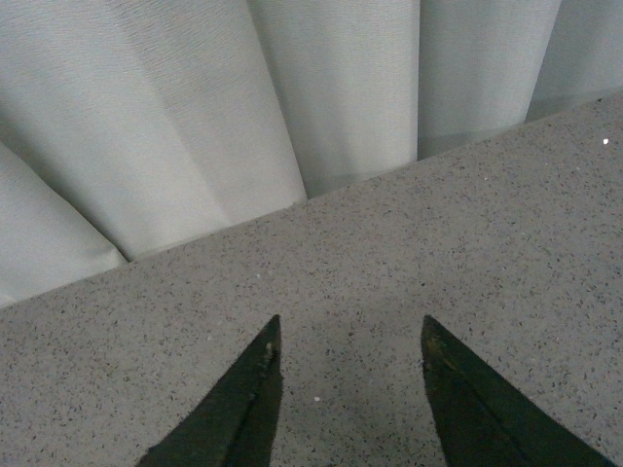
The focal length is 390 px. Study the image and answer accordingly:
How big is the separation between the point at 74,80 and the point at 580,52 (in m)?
0.425

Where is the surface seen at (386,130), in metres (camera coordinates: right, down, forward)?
(0.062, -0.089, 0.319)

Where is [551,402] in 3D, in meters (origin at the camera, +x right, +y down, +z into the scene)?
(0.134, 0.091, 0.214)

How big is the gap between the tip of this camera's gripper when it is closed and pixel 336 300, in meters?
0.175

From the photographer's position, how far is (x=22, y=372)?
0.930 ft

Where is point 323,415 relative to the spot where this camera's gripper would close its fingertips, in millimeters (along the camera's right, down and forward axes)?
(-1, 83, 130)

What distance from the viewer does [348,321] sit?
26.3 cm

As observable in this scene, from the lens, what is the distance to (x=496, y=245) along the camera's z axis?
27.5 cm

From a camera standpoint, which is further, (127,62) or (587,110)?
(587,110)

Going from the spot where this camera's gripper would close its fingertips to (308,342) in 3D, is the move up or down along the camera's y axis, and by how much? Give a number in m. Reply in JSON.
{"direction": "down", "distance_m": 0.047}

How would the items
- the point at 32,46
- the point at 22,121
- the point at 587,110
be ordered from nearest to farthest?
the point at 32,46
the point at 22,121
the point at 587,110

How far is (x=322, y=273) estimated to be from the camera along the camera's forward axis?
0.288 metres

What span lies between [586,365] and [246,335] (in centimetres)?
20.9

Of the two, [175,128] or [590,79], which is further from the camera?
[590,79]

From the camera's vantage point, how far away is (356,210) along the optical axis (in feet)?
1.038

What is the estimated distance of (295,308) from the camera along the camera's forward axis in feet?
0.902

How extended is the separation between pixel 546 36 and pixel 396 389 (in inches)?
11.30

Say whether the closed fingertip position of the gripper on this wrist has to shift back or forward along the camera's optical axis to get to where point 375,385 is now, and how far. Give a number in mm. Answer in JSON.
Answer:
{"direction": "forward", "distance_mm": 134}

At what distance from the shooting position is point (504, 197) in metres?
0.298

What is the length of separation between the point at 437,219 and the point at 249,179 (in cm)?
14.8

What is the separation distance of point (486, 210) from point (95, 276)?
321 millimetres

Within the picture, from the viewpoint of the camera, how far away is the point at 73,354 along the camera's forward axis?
0.934ft

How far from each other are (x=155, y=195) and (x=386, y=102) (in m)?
0.193

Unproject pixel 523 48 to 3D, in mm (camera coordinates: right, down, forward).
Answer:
(166, -149, 301)

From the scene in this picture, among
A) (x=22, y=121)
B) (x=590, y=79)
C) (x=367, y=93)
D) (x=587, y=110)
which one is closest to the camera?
(x=22, y=121)

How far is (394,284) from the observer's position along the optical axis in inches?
10.71
